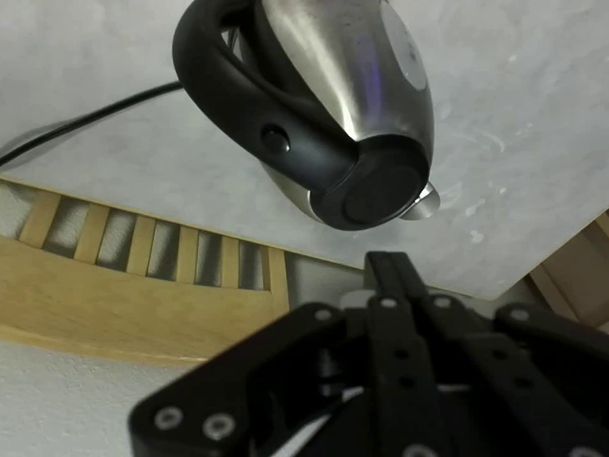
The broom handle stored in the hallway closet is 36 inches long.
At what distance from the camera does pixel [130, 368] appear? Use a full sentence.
The depth of pixel [130, 368] is 519 millimetres.

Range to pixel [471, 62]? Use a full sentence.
The camera sees pixel [471, 62] at a depth of 507 millimetres.

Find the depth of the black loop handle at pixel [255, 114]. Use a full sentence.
The black loop handle at pixel [255, 114] lies at roughly 258 millimetres from the camera.

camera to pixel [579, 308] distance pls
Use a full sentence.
The distance from the camera to pixel [579, 308] comes out to 1105 millimetres.

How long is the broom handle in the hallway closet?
The broom handle is 36 inches long.

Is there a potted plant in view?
No, there isn't.

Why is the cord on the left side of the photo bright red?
The cord on the left isn't red; it's black.

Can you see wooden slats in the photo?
Yes, there is a row of light wooden slats on the left side.

